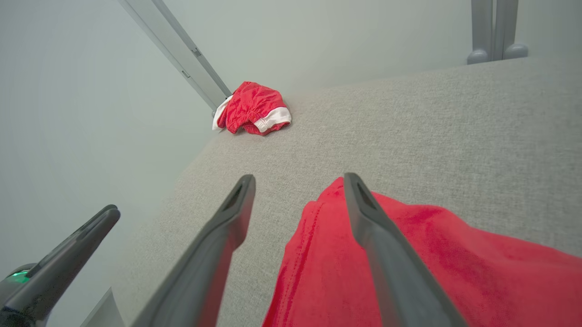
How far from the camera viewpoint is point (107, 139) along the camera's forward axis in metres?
0.814

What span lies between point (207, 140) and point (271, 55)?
518 millimetres

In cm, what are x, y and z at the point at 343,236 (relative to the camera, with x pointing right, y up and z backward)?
(3.4, -4.7, -14.5)

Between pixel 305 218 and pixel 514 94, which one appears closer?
pixel 305 218

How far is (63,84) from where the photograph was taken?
707 millimetres

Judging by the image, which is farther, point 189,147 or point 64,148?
point 189,147

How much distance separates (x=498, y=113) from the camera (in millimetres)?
202

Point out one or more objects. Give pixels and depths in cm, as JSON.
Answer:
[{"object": "red cloth", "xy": [464, 268], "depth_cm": 9.7}]

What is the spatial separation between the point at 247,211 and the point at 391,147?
19.4 centimetres

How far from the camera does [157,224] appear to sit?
398 mm

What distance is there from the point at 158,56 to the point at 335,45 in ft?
2.390

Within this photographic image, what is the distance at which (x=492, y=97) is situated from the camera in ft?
0.722

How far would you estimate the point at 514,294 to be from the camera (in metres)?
0.084

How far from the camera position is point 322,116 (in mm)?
350

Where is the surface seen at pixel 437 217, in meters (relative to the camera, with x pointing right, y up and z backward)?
(0.079, -0.029, -0.119)

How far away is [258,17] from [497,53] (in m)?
0.643

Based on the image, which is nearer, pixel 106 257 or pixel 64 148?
pixel 64 148

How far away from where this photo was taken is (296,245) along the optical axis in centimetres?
16.1
